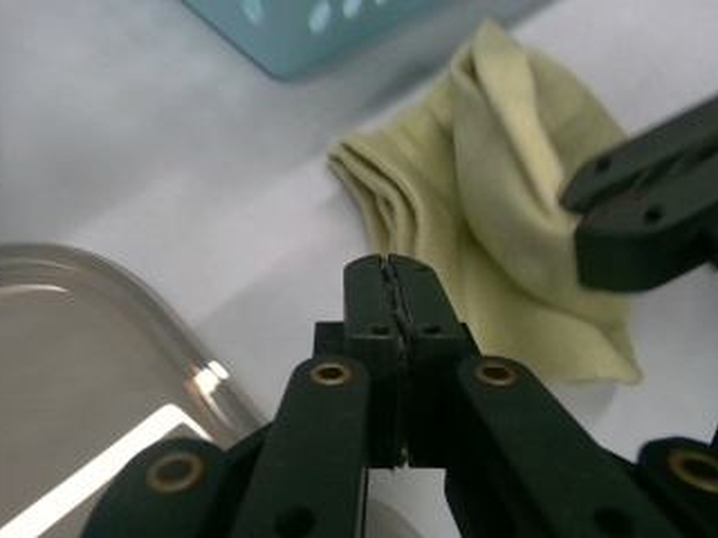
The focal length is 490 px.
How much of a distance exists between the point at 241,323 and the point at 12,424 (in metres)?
0.050

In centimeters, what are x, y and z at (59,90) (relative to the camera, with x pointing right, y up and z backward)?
(-8.8, 5.2, -13.7)

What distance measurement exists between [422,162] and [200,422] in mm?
93

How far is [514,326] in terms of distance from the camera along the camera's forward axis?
0.119 meters

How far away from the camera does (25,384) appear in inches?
3.82

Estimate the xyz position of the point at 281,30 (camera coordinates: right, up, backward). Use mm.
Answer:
(-23, 71, -143)

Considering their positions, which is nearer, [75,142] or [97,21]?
[75,142]

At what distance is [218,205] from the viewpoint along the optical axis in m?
0.132

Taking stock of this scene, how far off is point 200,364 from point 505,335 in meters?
0.072

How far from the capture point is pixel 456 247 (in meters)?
0.129

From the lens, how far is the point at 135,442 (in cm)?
9.7

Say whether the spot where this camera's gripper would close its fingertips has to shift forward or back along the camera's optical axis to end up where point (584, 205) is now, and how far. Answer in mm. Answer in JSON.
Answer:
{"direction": "back", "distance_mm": 22}

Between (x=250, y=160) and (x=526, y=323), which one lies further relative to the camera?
(x=250, y=160)

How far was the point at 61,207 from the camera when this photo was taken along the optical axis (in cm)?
12.0

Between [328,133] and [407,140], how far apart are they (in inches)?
1.00

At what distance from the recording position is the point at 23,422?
0.094 meters

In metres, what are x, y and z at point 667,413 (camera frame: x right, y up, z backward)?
(0.084, -0.040, -0.137)

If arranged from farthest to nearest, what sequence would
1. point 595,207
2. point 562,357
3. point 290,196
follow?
1. point 290,196
2. point 562,357
3. point 595,207

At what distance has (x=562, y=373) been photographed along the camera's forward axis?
114 millimetres

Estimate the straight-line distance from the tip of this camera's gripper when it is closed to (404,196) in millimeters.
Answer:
32

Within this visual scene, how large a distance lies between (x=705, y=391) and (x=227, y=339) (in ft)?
0.442

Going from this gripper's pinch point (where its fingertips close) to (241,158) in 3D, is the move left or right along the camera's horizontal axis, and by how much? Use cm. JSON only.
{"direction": "left", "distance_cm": 3.9}

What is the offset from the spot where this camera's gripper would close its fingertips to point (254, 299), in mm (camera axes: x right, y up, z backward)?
(-31, -6, -10)

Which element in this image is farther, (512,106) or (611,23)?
(611,23)

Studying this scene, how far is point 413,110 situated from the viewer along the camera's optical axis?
0.156m

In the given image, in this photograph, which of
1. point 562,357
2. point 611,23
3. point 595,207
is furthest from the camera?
point 611,23

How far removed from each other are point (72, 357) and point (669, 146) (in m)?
0.124
